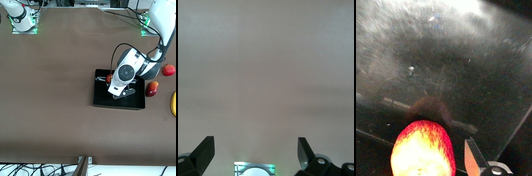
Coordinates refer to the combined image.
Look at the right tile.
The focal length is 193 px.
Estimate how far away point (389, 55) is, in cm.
22.2
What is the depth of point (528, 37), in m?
0.203
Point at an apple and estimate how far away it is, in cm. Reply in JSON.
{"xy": [422, 156], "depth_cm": 19.1}
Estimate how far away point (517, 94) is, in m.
0.223
